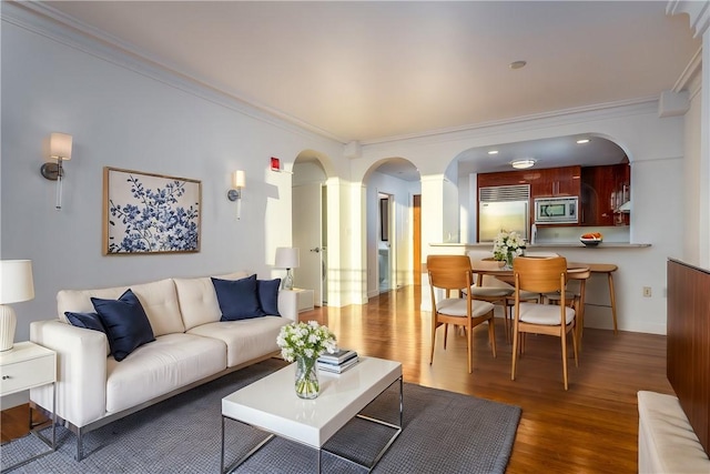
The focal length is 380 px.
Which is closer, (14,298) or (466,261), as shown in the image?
(14,298)

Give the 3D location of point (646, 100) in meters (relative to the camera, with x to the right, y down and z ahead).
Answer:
(3.24, -1.52, 4.18)

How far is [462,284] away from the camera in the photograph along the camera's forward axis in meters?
3.30

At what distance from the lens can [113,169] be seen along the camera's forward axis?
3002 millimetres

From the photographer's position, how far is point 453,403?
2541 mm

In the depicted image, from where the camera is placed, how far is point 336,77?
11.8 feet

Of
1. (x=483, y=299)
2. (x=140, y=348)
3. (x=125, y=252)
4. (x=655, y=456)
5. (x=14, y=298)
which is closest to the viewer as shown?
(x=655, y=456)

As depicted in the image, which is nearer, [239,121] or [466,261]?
[466,261]

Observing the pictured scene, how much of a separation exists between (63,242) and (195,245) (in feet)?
3.60

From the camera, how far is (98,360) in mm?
2010

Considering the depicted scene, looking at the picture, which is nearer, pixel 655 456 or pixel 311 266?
pixel 655 456

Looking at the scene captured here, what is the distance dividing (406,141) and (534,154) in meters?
2.43

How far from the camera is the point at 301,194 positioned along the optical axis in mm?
6492

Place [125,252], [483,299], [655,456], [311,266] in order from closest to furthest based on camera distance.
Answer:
[655,456]
[125,252]
[483,299]
[311,266]

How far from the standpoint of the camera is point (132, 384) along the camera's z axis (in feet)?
7.02

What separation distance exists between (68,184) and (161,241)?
0.83m

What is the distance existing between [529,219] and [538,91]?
12.8 ft

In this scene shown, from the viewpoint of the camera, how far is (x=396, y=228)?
8.16 metres

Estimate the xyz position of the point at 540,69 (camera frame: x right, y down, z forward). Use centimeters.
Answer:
(172, -155, 348)

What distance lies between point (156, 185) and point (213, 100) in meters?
1.13

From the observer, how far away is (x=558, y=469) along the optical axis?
72.9 inches

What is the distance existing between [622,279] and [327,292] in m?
4.00

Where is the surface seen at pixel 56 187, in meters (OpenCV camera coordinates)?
(-2.12, -0.35, 2.67)
